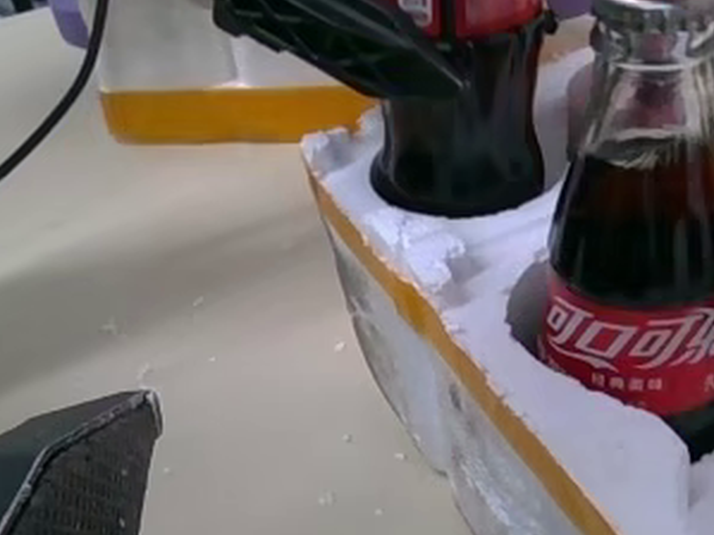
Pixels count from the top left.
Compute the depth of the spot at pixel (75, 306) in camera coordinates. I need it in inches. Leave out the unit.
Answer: 17.8
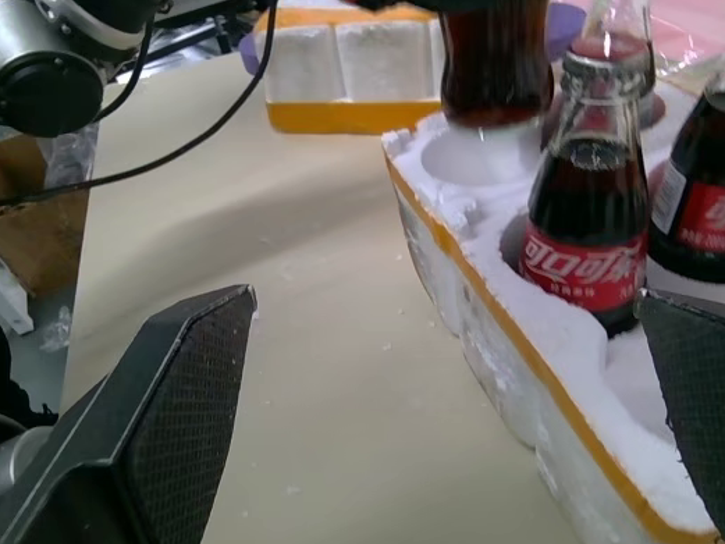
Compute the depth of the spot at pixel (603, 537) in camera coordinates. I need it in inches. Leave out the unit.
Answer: 8.0
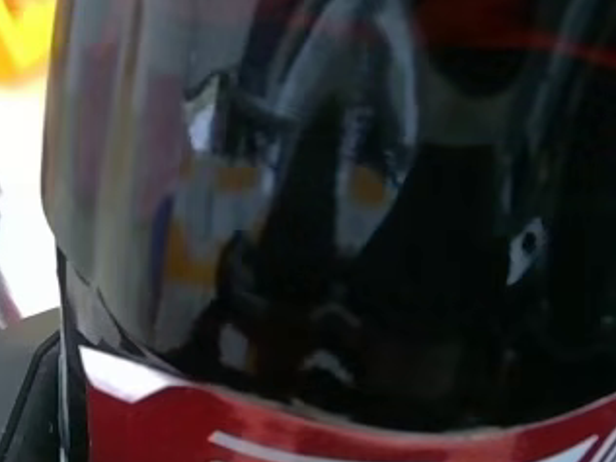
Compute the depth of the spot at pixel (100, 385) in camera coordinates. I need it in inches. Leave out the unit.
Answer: 2.3
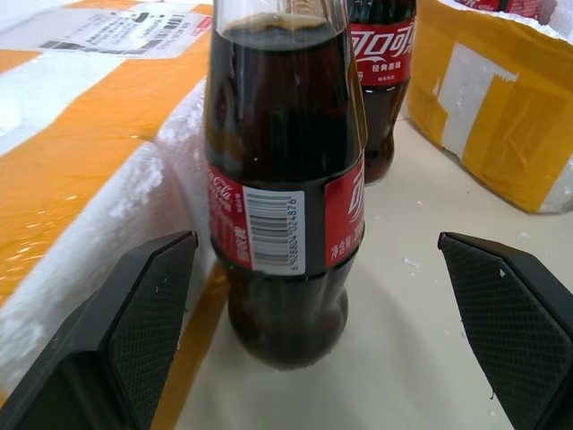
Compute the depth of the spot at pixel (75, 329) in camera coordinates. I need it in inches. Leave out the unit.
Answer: 2.4
